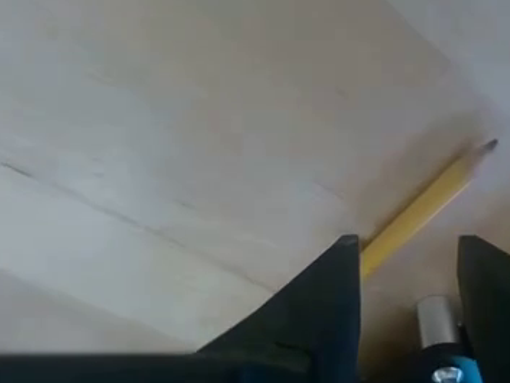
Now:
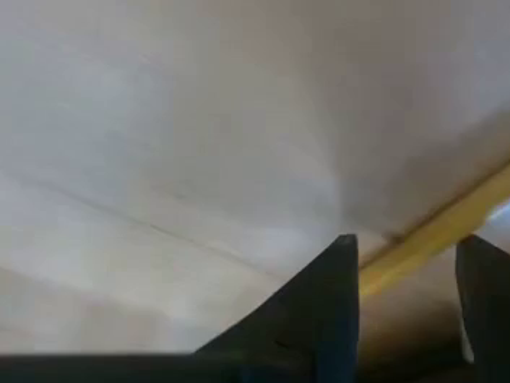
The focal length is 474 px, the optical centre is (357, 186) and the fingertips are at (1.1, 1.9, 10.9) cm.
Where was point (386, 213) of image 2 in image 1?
[355, 218]
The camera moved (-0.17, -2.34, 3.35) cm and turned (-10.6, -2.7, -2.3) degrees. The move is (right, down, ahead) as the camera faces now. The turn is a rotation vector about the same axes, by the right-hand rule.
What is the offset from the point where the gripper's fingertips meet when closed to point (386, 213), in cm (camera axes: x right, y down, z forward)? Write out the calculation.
Match in image 1: (355, 218)
Lens distortion: small
With the camera's turn undone = (355, 218) rotated by (10.6, 2.7, 2.3) degrees = (378, 130)
Disparity in y = 130 - 213 = -83 px
Pixels from centre = 130 - 186 = -56 px
Depth = (focal length × move down - pixels from centre × move ahead) / disparity = (474 × (-2.34) - (-56) × 3.35) / (-83) = (-1109.16 - (-187.6)) / (-83) = -921.56 / (-83) = 11.1 cm
Right of the camera = (x - centre x) × depth / focal length = (386 - 357) × 11.1 / 474 = 0.7 cm
Down from the camera = (y - centre y) × depth / focal length = (213 - 186) × 11.1 / 474 = 0.6 cm
Offset = (right, down, depth) - fingertips = (0.7, 0.6, 11.1) - (1.1, 1.9, 10.9) = (-0.4, -1.3, 0.2) cm
Between the fingers? maybe
